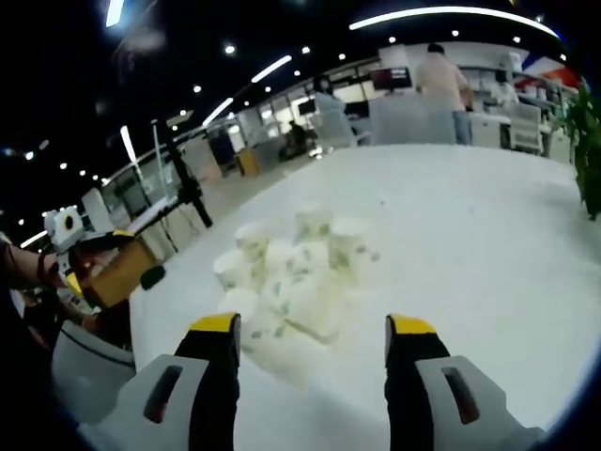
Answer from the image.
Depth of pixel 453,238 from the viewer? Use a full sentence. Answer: From the look of it, pixel 453,238 is 0.26 m from the camera.
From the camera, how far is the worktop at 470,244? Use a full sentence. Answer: The worktop at 470,244 has a depth from the camera of 0.23 m.
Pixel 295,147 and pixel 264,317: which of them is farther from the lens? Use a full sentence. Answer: Looking at pixel 295,147 and pixel 264,317, the one further back is pixel 295,147.
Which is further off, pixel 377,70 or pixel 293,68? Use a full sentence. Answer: Of pixel 377,70 and pixel 293,68, the camera is farther from pixel 293,68.
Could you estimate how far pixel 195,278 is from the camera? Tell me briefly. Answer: The range from the camera to pixel 195,278 is 0.38 m.
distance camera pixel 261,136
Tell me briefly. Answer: The distance from the camera to pixel 261,136 is 5.03 m.
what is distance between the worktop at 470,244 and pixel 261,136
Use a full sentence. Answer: Between the worktop at 470,244 and pixel 261,136, the distance is 5.70 m.
